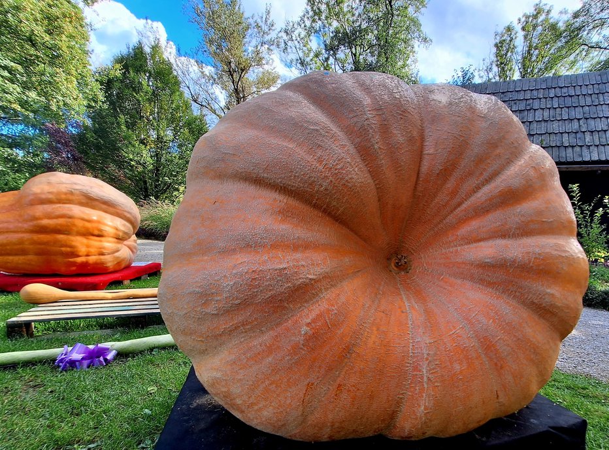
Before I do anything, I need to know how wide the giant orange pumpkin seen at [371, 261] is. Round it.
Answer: About 144 centimetres.
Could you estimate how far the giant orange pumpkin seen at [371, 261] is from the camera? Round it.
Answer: About 132 centimetres.
